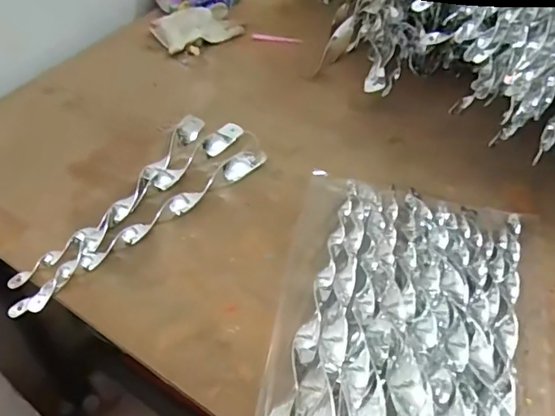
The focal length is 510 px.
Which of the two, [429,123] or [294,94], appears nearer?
[429,123]

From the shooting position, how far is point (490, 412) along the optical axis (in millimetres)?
341

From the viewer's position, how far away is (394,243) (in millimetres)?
455

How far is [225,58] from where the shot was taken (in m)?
0.736

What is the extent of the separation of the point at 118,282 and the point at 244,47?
436 millimetres

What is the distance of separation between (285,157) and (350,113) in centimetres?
11.3

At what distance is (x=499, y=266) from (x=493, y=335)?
2.94 inches

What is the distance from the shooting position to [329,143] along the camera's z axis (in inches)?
23.88

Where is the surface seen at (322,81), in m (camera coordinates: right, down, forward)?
(0.058, -0.166, 0.684)

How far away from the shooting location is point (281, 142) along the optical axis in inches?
23.85

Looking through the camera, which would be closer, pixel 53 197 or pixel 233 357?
pixel 233 357

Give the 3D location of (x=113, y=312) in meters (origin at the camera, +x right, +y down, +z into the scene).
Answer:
(-0.141, 0.090, 0.422)

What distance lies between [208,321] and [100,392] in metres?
0.817

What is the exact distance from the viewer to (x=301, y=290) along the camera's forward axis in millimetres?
424

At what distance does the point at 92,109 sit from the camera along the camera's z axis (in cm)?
66.9

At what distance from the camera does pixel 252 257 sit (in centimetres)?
46.4

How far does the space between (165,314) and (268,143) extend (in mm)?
260

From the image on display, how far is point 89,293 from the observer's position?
17.28 inches

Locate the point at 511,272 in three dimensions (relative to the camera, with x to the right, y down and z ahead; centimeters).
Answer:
(20.1, 5.6, 45.1)

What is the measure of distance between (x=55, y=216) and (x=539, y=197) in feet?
1.585

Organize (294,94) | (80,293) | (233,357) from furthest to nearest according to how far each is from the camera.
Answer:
(294,94)
(80,293)
(233,357)

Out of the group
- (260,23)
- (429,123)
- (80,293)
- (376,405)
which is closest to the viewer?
(376,405)

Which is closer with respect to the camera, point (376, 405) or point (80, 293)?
point (376, 405)
